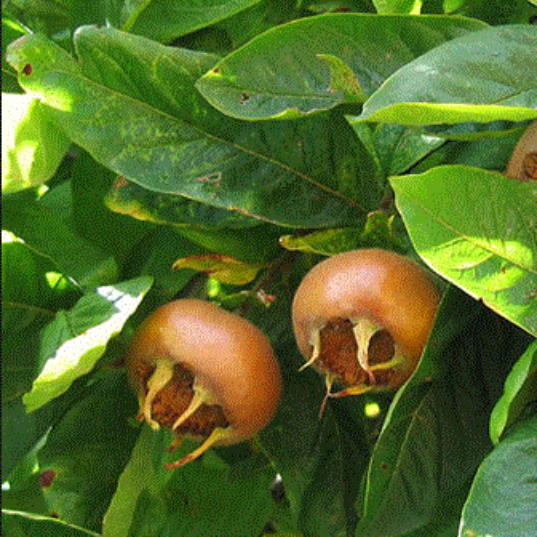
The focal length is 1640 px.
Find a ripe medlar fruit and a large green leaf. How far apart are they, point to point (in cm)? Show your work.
Ripe medlar fruit: pixel (203, 374), depth ≈ 42.1 cm
Large green leaf: pixel (192, 133), depth ≈ 44.4 cm
Offset across the image ≈ 6.4 cm
Depth offset = 44.4 - 42.1 = 2.3 cm
Total distance = sqrt(offset across the image^2 + depth offset^2) = sqrt(6.4^2 + 2.3^2) = 6.8 cm
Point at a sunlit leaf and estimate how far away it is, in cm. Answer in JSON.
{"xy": [82, 338], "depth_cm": 41.1}
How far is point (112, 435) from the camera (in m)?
0.48
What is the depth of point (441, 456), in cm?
42.2
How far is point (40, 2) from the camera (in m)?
0.52
